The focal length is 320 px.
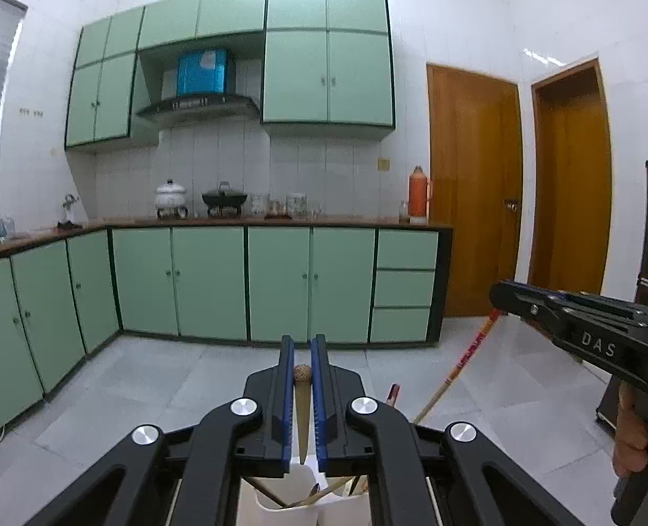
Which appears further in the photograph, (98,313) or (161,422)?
(98,313)

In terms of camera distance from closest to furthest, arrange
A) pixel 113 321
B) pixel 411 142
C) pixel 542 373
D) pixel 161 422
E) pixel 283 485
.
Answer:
1. pixel 283 485
2. pixel 161 422
3. pixel 542 373
4. pixel 113 321
5. pixel 411 142

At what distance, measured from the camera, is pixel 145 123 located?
180.2 cm

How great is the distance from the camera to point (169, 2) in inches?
56.04

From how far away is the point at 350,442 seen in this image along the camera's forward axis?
76 millimetres

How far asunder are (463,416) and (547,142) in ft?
7.026

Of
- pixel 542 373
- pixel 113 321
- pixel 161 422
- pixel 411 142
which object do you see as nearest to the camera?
pixel 161 422

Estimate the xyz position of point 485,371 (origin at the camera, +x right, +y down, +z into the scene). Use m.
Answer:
(0.929, 0.614, 1.586)

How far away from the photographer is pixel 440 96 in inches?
79.98

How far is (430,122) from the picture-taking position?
2.075 metres

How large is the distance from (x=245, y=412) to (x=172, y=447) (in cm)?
2.4

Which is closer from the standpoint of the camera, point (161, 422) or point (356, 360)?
point (161, 422)

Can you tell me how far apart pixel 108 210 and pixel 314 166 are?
169.2 cm

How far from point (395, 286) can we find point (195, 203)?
4.905 ft

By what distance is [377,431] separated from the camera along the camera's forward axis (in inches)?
2.96

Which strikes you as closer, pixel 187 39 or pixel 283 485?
pixel 283 485

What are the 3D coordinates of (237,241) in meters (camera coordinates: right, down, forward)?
(-0.474, -0.116, 1.716)

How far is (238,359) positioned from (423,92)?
2.195 meters

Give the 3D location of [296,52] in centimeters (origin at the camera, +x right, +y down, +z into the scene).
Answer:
(-14.1, -123.3, 157.2)

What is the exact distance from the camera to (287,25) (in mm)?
1526

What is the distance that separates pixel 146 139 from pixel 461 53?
249.0 centimetres

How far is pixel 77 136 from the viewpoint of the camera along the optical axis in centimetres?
160.4

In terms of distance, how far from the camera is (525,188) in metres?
2.166
